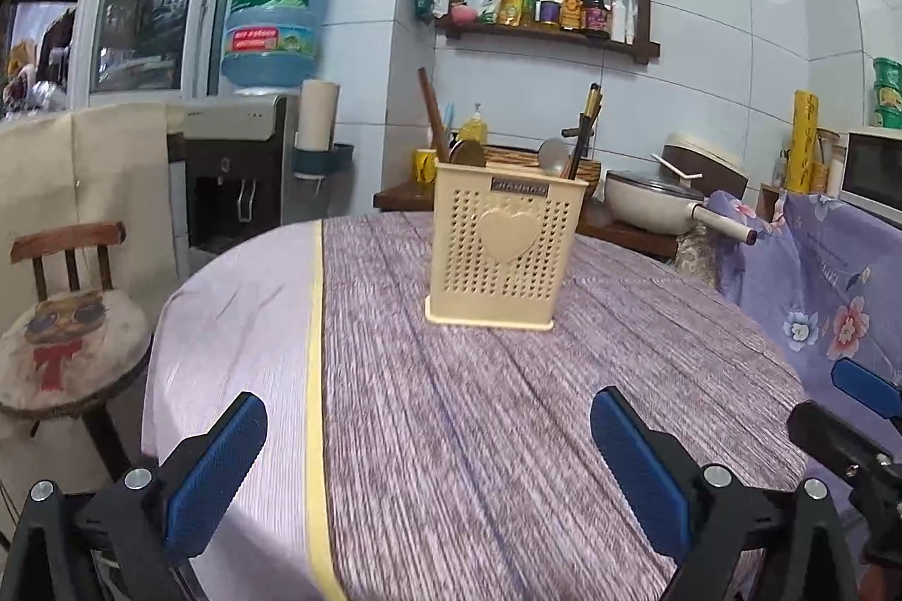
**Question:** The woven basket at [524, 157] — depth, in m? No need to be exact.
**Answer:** 0.92m.

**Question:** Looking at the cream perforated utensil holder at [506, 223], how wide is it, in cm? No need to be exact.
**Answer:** 13cm.

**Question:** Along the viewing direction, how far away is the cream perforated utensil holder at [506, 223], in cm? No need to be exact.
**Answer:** 35cm.

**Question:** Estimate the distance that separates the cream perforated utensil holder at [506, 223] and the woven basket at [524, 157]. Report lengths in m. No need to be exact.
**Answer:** 0.64m.

